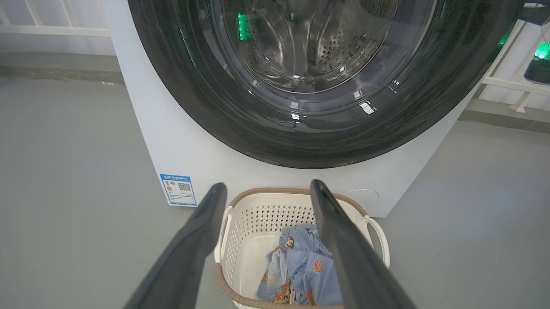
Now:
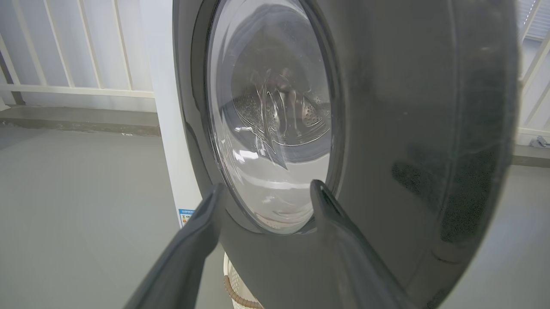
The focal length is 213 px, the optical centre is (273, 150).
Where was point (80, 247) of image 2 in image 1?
[50, 216]
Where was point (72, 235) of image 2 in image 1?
[42, 201]
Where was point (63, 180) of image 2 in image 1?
[33, 136]
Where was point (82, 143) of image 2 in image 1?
[56, 93]
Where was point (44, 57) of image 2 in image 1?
out of view
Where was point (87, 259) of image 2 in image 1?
[58, 230]
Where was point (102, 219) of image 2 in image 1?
[76, 182]
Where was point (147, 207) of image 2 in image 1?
[129, 168]
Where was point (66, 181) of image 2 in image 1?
[37, 137]
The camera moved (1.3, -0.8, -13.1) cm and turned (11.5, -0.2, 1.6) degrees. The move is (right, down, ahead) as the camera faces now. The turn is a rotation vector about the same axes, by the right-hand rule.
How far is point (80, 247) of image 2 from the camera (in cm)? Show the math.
Same point in image 1: (50, 216)
Lens distortion: too large to triangulate
Depth ≈ 58.0 cm
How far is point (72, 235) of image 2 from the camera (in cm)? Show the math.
Same point in image 1: (42, 201)
Lens distortion: too large to triangulate
Depth ≈ 61.2 cm
